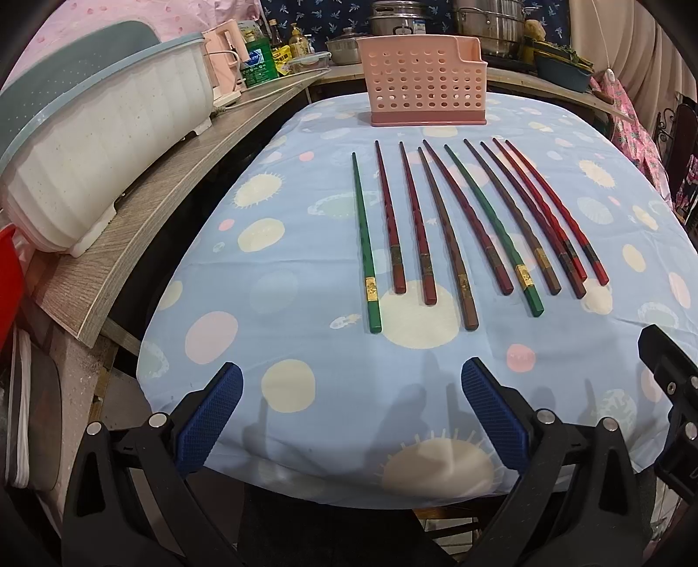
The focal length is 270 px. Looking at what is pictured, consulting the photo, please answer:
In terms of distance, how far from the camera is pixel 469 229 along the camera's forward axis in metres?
0.201

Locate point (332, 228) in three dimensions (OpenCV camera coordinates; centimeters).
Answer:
(-1.5, -4.7, 22.9)

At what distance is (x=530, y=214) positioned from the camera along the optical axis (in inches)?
7.86

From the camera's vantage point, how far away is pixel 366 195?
0.250 meters

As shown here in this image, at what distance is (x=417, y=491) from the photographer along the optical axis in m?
0.106

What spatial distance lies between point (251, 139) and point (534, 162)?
0.484 meters

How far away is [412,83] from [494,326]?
13.44 inches

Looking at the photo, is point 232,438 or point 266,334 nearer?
point 232,438

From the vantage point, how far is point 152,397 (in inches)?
6.23

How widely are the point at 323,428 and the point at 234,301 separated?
0.402 feet

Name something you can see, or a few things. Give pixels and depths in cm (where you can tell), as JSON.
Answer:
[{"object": "blue spotted tablecloth", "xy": [305, 271], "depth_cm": 20.5}, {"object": "wooden counter", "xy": [144, 204], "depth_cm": 22.4}, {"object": "white dish rack", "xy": [87, 144]}, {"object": "pink perforated utensil holder", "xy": [425, 85], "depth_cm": 29.4}]

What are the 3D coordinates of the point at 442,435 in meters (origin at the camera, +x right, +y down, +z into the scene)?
(0.048, 0.080, 0.118)

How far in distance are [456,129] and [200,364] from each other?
415 mm

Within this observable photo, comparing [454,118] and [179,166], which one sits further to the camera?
[454,118]

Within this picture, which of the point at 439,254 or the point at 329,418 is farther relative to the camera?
the point at 439,254

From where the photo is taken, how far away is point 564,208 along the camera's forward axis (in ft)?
0.627

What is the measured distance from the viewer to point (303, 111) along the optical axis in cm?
48.7

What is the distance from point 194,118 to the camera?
31.9cm
